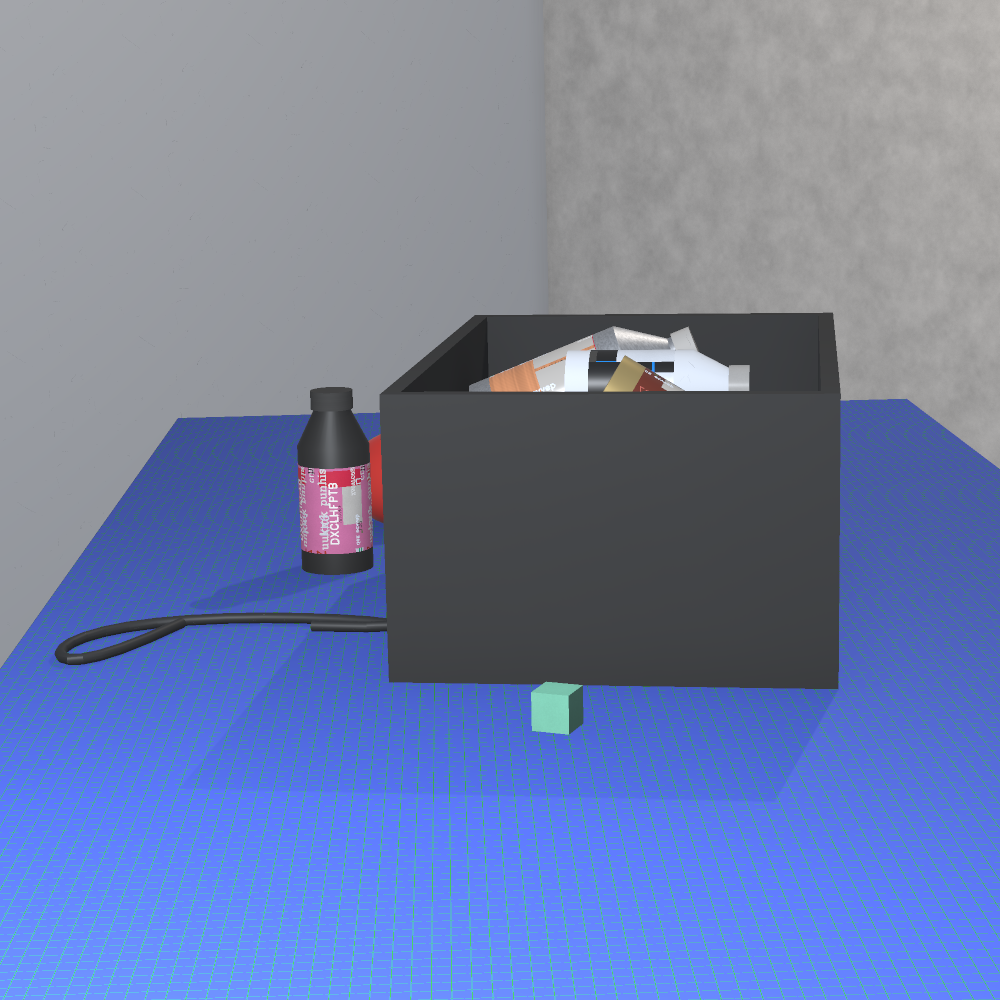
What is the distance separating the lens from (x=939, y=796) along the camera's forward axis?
1.098 m

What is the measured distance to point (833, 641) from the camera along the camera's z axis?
1278 mm

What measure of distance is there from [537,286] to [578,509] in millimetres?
3542

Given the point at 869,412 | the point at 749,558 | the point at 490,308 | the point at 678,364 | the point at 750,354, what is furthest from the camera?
the point at 490,308

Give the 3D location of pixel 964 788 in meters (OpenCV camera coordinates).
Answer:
(0.229, 0.142, 1.109)

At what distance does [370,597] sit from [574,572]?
268 millimetres

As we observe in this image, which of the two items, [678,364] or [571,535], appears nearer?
[571,535]

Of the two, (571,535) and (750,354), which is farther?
(750,354)

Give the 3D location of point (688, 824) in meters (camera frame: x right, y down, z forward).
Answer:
(0.089, 0.154, 1.067)

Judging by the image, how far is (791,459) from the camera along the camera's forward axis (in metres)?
1.260

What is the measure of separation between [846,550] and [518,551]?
16.31 inches

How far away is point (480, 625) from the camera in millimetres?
1304

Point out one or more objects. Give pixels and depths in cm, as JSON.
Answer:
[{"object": "block", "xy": [557, 708], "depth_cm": 121.0}]

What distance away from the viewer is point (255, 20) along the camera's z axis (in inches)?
166.44

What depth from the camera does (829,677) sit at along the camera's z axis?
4.207 feet

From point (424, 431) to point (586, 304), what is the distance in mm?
3477

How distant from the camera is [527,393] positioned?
1276mm

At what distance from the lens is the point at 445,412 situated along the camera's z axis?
4.204 ft
